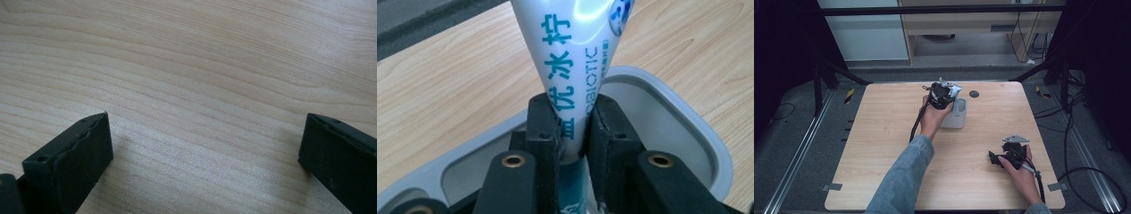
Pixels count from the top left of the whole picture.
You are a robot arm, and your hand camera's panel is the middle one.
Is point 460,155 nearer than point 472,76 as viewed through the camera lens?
Yes

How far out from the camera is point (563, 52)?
77 millimetres

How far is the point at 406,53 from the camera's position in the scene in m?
0.29

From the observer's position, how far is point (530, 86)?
0.914 ft

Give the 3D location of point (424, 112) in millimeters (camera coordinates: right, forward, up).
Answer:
(-133, 257, -6)

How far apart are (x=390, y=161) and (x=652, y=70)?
0.26 metres

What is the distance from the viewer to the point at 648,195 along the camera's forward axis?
0.07 m

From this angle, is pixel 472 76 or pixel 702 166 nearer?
pixel 702 166

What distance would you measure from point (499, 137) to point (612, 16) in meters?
0.07

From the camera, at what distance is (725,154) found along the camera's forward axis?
0.12 m

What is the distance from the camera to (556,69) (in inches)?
3.18

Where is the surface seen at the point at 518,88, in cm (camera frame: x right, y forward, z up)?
(-4.7, 27.7, 1.9)

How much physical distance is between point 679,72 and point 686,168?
0.24 metres

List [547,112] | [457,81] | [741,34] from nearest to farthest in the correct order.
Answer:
1. [547,112]
2. [457,81]
3. [741,34]

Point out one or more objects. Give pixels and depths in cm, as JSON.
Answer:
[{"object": "white toothpaste tube", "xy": [571, 23], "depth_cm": 7.3}, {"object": "white holder cup", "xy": [682, 113], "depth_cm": 13.6}]

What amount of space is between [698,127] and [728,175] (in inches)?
0.90

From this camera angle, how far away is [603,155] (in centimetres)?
8.1

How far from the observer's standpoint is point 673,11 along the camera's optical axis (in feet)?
1.14
